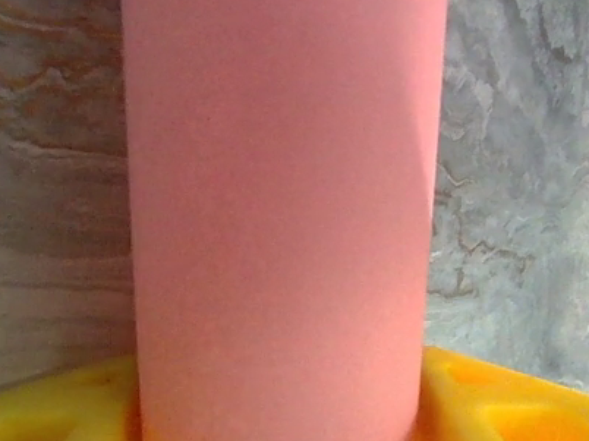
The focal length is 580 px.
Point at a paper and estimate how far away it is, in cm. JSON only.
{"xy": [287, 104], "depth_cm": 5.7}
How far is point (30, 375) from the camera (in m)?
0.087
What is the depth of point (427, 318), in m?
0.179
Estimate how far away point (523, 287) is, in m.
0.227
